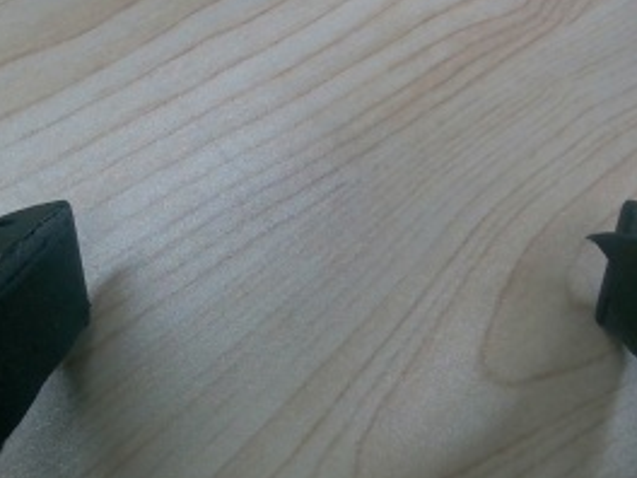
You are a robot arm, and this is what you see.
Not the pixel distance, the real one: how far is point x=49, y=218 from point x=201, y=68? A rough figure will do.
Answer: approx 55mm
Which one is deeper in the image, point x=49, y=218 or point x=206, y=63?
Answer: Probably point x=206, y=63.
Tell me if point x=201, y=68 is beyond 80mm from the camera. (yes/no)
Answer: yes
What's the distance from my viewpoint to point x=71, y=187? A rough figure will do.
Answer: About 107mm.
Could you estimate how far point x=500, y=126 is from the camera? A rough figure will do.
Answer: Roughly 115mm from the viewpoint.
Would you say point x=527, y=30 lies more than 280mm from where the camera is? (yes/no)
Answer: no
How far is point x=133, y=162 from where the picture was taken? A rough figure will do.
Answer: The depth is 109mm.
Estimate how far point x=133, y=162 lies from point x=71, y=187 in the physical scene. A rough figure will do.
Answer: roughly 14mm
